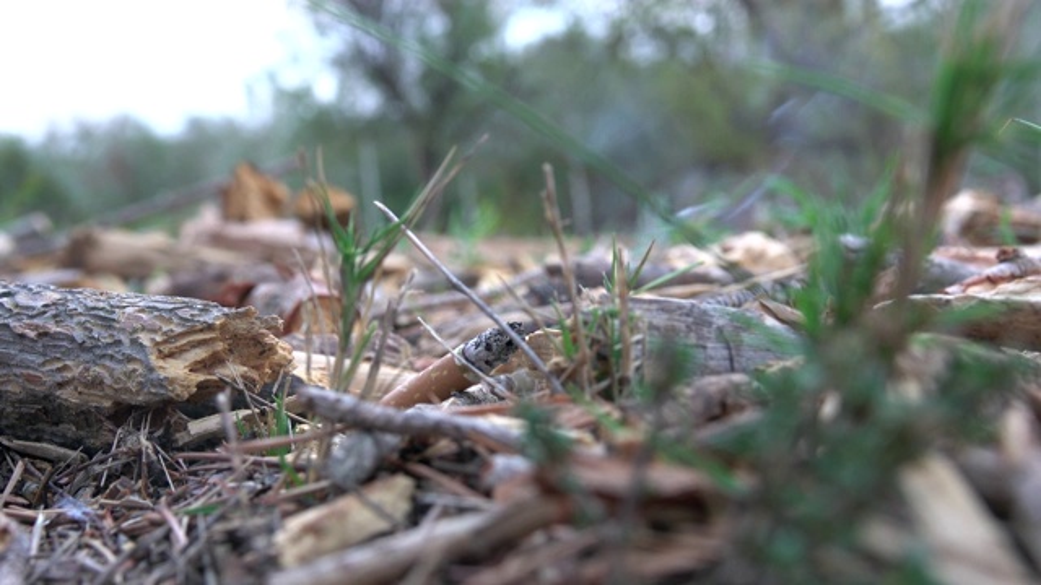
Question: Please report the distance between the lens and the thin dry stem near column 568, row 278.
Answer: 314 mm.

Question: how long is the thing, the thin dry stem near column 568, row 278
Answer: 52 mm.

